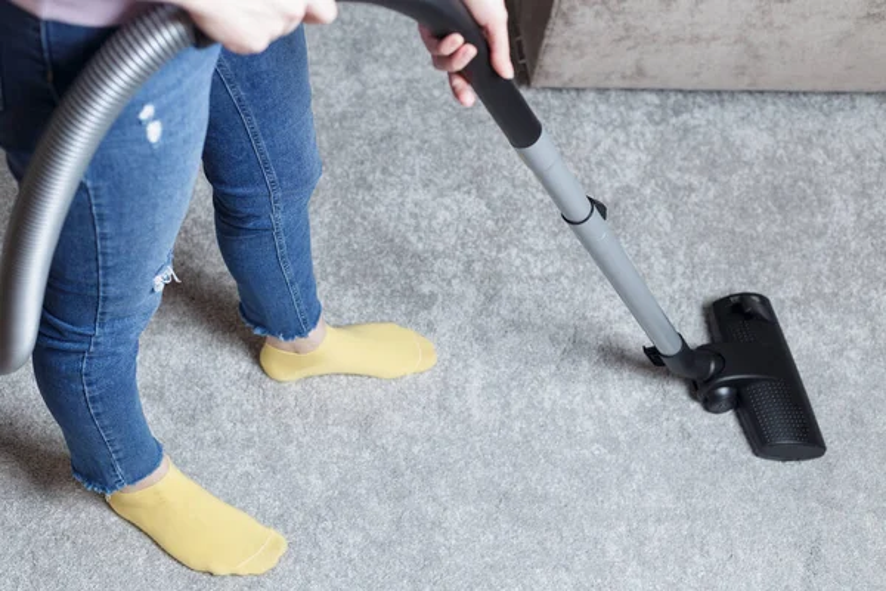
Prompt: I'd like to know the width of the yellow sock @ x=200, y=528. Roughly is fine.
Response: 0.1 metres

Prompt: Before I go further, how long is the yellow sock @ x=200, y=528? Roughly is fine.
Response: 0.2 metres

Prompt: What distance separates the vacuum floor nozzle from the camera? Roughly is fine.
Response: 2.3 metres

